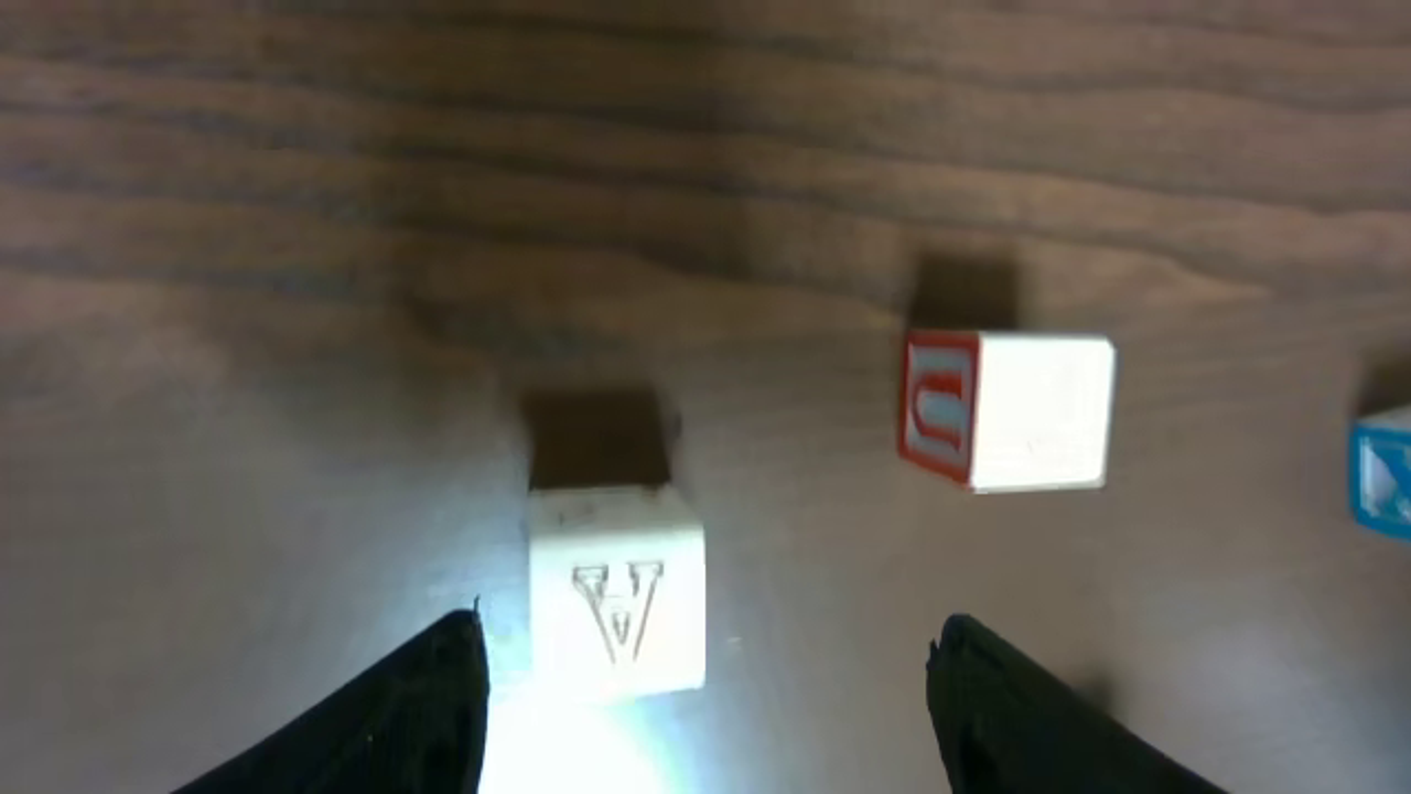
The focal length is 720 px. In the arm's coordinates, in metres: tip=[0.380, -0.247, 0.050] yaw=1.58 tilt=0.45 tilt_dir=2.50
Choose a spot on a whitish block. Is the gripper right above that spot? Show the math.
Whitish block: pixel (614, 537)
Going straight down, the gripper lands at: (660, 579)
Gap right in the picture ≈ -0.008 m
Gap up in the picture ≈ 0.008 m
Picture right, in the arm's axes = (cos(yaw), sin(yaw)) = (cos(1.58), sin(1.58)) = (-0.009, 1.000)
Picture up, in the arm's axes = (-sin(yaw), cos(yaw)) = (-1.000, -0.009)
Move = gap right × picture right + gap up × picture up = -0.008 × (-0.009, 1.000) + 0.008 × (-1.000, -0.009) = (-0.008, -0.008) m
Target = tip + move = (0.380, -0.247) + (-0.008, -0.008) = (0.372, -0.255) m
Distance to move = √((-0.008)² + (-0.008)²) = 0.011 m
Lined up (within 0.02 m)? 0.011 < 0.02, so yes
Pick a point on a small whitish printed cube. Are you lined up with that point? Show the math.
Small whitish printed cube: pixel (1379, 451)
Going straight down, the gripper lands at: (660, 579)
Gap right in the picture ≈ 0.203 m
Gap up in the picture ≈ 0.010 m
Picture right, in the arm's axes = (cos(yaw), sin(yaw)) = (cos(1.58), sin(1.58)) = (-0.009, 1.000)
Picture up, in the arm's axes = (-sin(yaw), cos(yaw)) = (-1.000, -0.009)
Move = gap right × picture right + gap up × picture up = 0.203 × (-0.009, 1.000) + 0.010 × (-1.000, -0.009) = (-0.012, 0.203) m
Target = tip + move = (0.380, -0.247) + (-0.012, 0.203) = (0.368, -0.044) m
Distance to move = √((-0.012)² + 0.203²) = 0.203 m
Lined up (within 0.02 m)? 0.203 ≥ 0.02, so no
